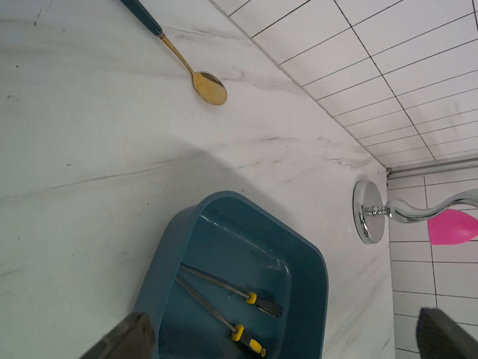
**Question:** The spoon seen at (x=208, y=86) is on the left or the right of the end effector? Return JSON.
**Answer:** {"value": "left"}

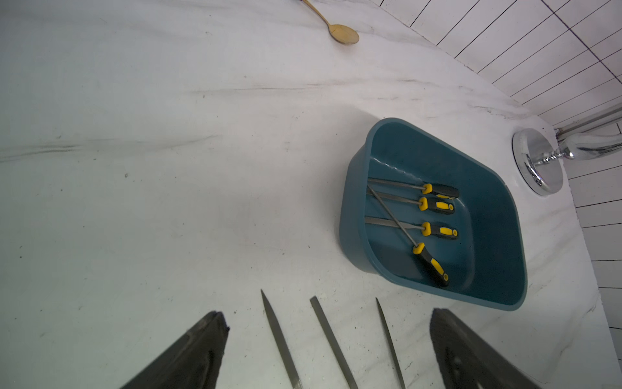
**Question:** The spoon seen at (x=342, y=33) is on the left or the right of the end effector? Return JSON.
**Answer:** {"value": "right"}

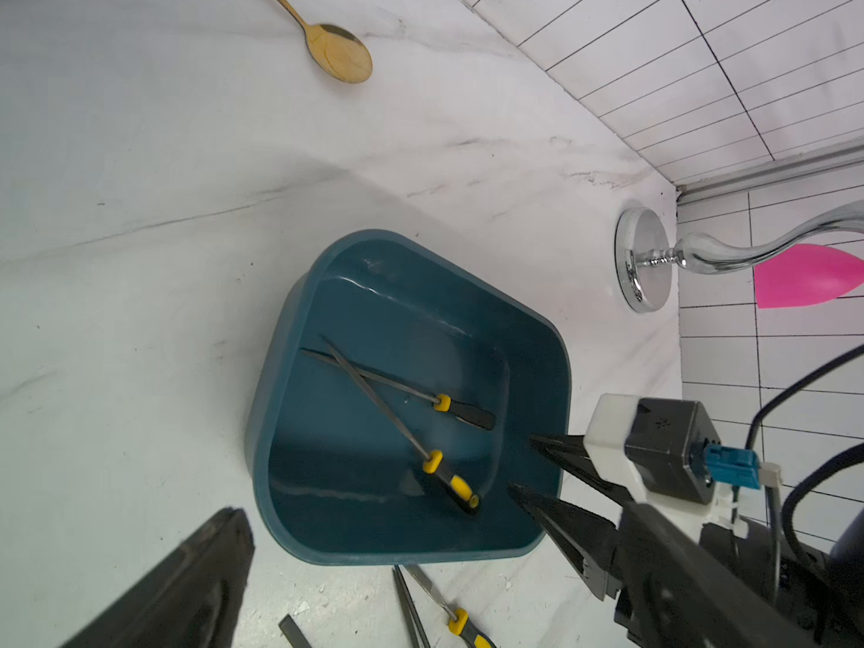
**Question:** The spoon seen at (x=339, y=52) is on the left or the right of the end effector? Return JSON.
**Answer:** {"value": "left"}

